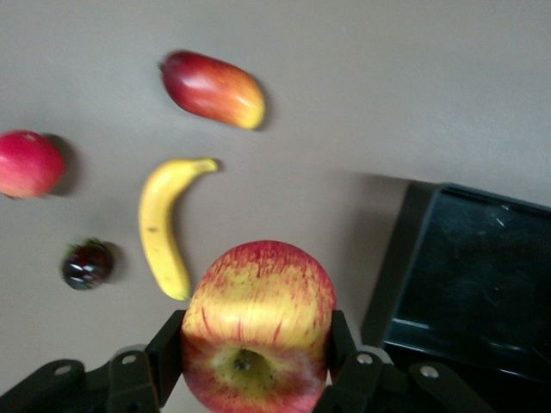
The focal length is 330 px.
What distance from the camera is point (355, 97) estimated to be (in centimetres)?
38.8

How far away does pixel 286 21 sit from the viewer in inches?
14.78

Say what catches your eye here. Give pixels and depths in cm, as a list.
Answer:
- small dark round fruit (86,264): 41.2 cm
- apple (258,300): 12.7 cm

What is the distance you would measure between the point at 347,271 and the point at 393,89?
23.0cm

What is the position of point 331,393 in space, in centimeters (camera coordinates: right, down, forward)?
(1.4, 4.9, 8.8)

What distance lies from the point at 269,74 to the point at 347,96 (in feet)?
0.31

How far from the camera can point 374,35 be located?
37.2cm

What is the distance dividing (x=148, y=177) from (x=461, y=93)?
0.39 meters

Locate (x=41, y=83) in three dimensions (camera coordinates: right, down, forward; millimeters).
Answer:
(-294, -158, 411)

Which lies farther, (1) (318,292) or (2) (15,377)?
(2) (15,377)

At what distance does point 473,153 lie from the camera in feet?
1.29

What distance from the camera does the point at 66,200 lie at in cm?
44.4

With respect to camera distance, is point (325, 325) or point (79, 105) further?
point (79, 105)

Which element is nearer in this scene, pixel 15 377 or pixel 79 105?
pixel 79 105

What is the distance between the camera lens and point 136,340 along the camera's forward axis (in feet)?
1.59

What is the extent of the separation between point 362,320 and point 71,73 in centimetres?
48.8

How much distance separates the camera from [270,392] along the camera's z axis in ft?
0.43

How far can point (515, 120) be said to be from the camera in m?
0.38
